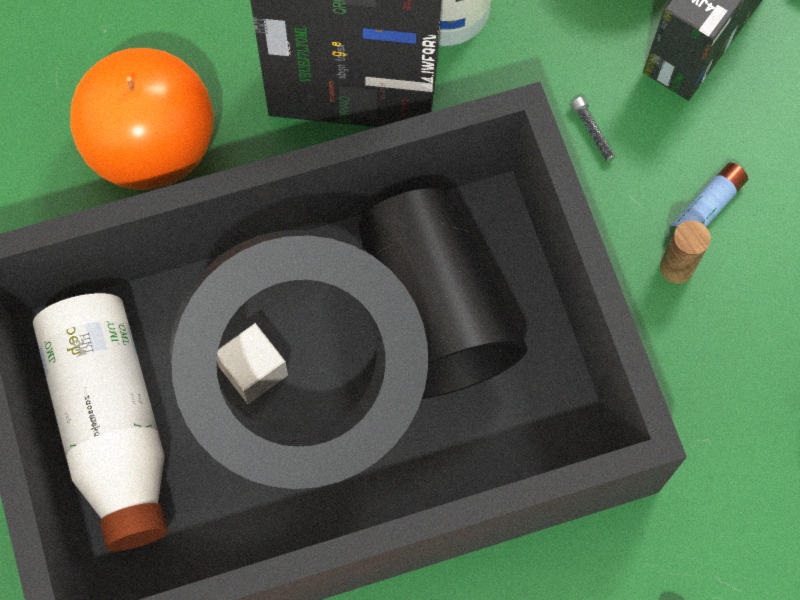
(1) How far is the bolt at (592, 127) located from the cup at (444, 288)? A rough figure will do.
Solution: about 156 mm
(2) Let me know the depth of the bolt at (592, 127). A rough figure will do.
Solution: about 816 mm
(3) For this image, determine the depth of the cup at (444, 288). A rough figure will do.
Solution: about 718 mm
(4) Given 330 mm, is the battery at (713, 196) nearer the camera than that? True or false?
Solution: false
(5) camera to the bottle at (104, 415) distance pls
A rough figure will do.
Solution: about 716 mm
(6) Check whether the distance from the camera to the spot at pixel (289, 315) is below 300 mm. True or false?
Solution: false
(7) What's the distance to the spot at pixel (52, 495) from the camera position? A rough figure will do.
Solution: about 743 mm
